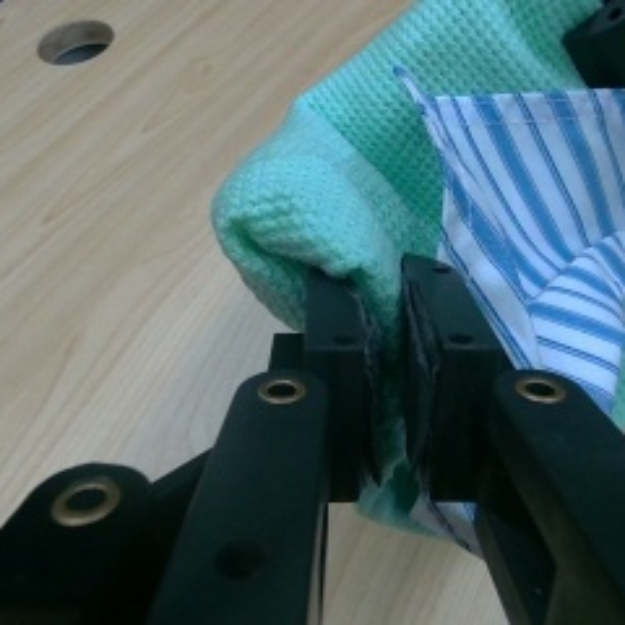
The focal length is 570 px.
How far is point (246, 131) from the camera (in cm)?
31.2
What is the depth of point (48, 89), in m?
0.34
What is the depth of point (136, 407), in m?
0.23
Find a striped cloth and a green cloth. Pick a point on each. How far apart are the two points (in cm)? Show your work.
Striped cloth: pixel (574, 214), depth ≈ 13.4 cm
Green cloth: pixel (329, 201), depth ≈ 10.1 cm
Offset in the image plane ≈ 5.8 cm
Depth offset = 13.4 − 10.1 = 3.3 cm
Distance = √(offset in the image plane² + depth offset²) = √(5.8² + 3.3²) = 6.7 cm
